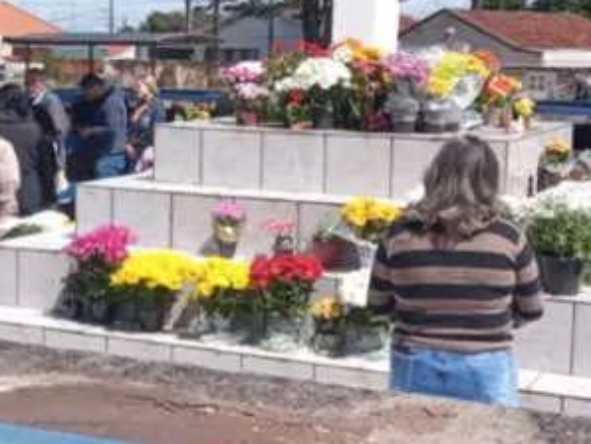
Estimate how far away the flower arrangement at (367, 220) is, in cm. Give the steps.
Opposite edges: (339, 211), (402, 211)
Real size ≈ 33.3 cm
Size in pixels = 402 − 339 = 63 px
Focal length ≈ 1330 px
Distance from the camera = focal length × real size ÷ size in pixels = 1330 × 33.3 ÷ 63 = 703.0 cm
